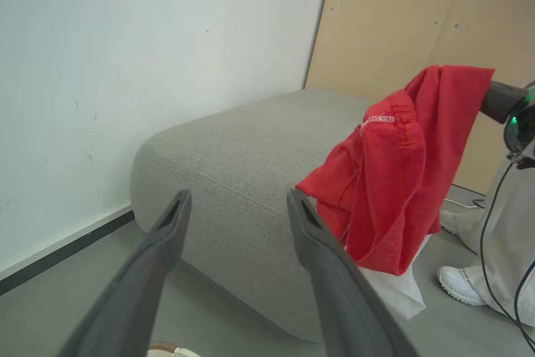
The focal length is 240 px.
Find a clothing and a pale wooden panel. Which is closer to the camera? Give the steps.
Clothing: pixel (395, 168), depth ~ 20.5 cm
Pale wooden panel: pixel (390, 39), depth ~ 99.2 cm
Comparison: 20.5 < 99.2
Answer: clothing
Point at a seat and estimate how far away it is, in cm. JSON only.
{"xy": [227, 148], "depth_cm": 49.0}
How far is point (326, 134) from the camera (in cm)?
59.9
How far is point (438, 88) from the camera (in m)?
0.21
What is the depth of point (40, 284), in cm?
52.9
